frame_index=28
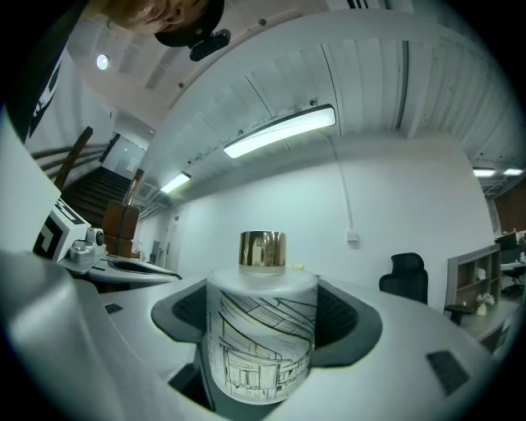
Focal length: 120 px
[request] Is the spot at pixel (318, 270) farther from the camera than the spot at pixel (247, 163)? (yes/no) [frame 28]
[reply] no
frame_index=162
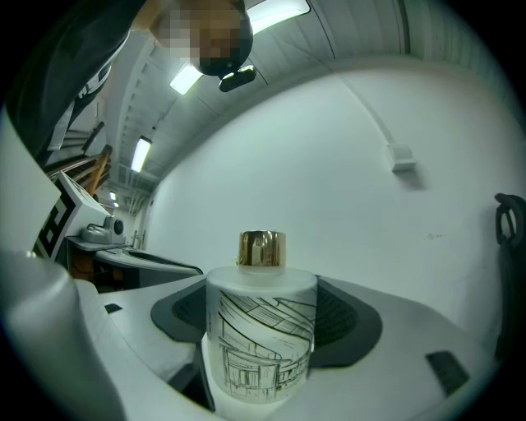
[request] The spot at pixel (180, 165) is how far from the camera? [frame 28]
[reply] I'd estimate 2.13 m.
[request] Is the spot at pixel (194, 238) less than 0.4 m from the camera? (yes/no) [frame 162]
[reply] no
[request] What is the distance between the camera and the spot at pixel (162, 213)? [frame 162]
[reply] Its depth is about 1.46 m.
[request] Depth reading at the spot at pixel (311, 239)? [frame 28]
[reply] Around 1.15 m.
